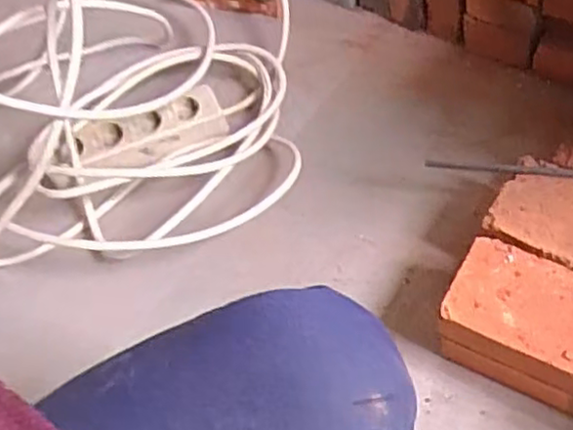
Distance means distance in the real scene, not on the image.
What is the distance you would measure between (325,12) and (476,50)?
20.4 cm

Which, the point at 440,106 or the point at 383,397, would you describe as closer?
the point at 383,397

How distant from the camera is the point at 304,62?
2.936ft

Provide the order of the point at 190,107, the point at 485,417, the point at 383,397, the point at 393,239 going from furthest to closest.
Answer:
the point at 190,107 > the point at 393,239 > the point at 485,417 > the point at 383,397

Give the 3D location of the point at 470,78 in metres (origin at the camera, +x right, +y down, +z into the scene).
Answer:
(0.245, -0.181, 0.875)

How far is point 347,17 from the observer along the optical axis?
2.988 feet

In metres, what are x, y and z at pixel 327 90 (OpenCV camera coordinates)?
(0.058, -0.157, 0.883)

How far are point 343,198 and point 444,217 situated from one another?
117 millimetres

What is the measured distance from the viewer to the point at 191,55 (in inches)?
33.80

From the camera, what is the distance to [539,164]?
656 mm

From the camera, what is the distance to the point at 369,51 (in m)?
0.89

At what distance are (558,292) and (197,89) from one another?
474 millimetres

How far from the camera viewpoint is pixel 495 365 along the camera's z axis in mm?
601

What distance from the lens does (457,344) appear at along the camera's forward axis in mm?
611

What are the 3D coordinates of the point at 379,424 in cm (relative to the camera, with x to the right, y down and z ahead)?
(4.0, 9.0, 28.2)

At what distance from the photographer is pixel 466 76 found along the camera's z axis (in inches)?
34.61

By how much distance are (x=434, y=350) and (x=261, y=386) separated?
419mm

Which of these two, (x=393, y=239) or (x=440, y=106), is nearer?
(x=393, y=239)

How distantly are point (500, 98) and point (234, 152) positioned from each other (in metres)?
0.34

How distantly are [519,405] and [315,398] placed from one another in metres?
0.41

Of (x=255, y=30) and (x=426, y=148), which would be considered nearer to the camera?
(x=426, y=148)

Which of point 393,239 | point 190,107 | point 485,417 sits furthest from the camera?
point 190,107

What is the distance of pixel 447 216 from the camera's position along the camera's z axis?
0.75 meters
